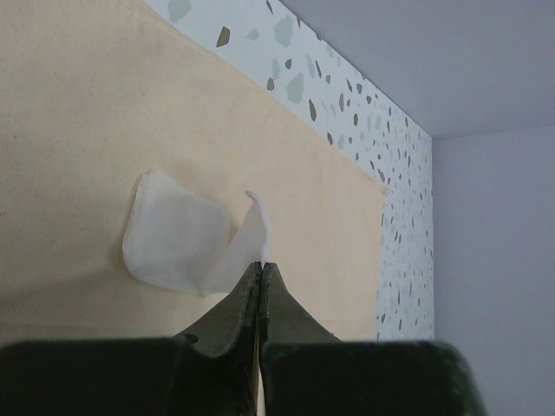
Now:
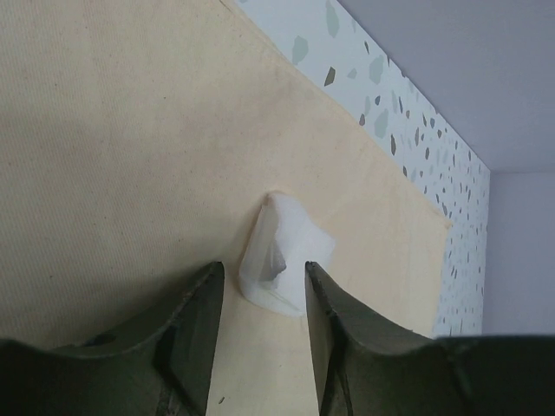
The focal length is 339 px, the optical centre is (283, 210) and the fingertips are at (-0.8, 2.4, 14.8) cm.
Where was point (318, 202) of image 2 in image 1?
[215, 170]
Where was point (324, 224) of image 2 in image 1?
[226, 194]
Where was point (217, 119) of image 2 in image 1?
[56, 77]
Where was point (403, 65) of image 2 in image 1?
[318, 27]
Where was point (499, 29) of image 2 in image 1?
out of view
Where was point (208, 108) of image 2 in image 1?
[44, 66]
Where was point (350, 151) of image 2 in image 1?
[252, 115]
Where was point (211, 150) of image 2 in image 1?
[45, 112]
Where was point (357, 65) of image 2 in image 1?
[259, 26]
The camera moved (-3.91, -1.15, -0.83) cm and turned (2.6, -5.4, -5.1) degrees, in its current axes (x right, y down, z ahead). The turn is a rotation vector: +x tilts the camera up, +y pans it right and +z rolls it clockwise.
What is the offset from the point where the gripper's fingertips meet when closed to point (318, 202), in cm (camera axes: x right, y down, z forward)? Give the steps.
In image 1: (215, 170)
Lens distortion: small
Corrected for the turn = (215, 170) rotated by (-2.6, 5.4, 5.1) degrees = (251, 182)
Parallax in x = 251 - 318 = -67 px
Pixels from centre = 251 - 283 = -32 px
Depth = (focal length * move right - pixels from centre * move ahead) / parallax = (339 * (-3.91) - (-32) * (-0.83)) / (-67) = (-1325.49 - 26.56) / (-67) = -1352.05 / (-67) = 20.2 cm
Right of the camera = (x - centre x) * depth / focal length = (318 - 283) * 20.2 / 339 = 2.1 cm
Down from the camera = (y - centre y) * depth / focal length = (202 - 210) * 20.2 / 339 = -0.5 cm
Offset = (right, down, depth) - fingertips = (2.1, -0.5, 20.2) - (-0.8, 2.4, 14.8) = (2.9, -2.9, 5.4) cm
Would closing now pinch that exact spot? no
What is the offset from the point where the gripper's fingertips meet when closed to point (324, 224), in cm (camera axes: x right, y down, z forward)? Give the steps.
In image 1: (226, 194)
Lens distortion: small
Corrected for the turn = (226, 194) rotated by (-2.6, 5.4, 5.1) degrees = (259, 206)
Parallax in x = 259 - 324 = -65 px
Pixels from centre = 259 - 283 = -24 px
Depth = (focal length * move right - pixels from centre * move ahead) / parallax = (339 * (-3.91) - (-24) * (-0.83)) / (-65) = (-1325.49 - 19.92) / (-65) = -1345.41 / (-65) = 20.7 cm
Right of the camera = (x - centre x) * depth / focal length = (324 - 283) * 20.7 / 339 = 2.5 cm
Down from the camera = (y - centre y) * depth / focal length = (224 - 210) * 20.7 / 339 = 0.9 cm
Offset = (right, down, depth) - fingertips = (2.5, 0.9, 20.7) - (-0.8, 2.4, 14.8) = (3.3, -1.5, 5.9) cm
Would closing now pinch that exact spot? no
